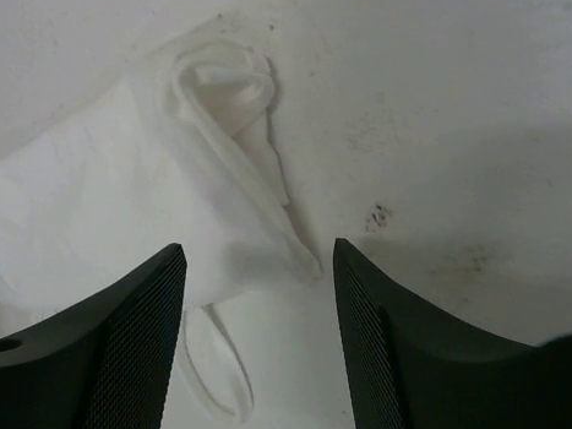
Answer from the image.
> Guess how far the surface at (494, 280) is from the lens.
roughly 0.133 meters
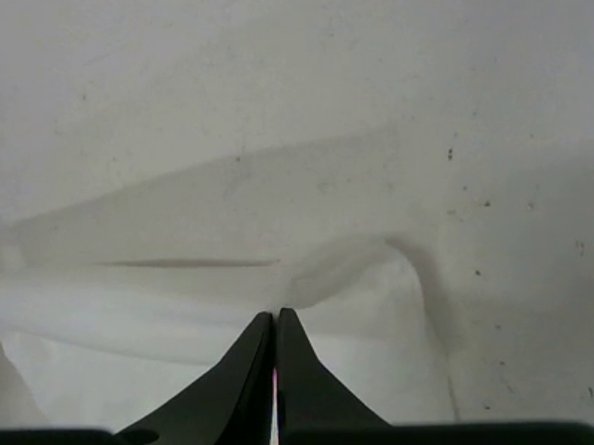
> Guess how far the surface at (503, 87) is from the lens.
roughly 0.179 meters
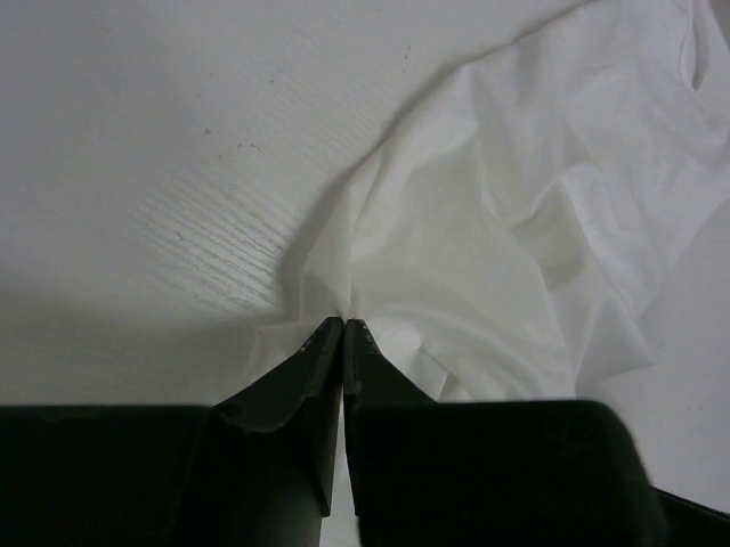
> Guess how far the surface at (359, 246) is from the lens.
roughly 0.172 meters
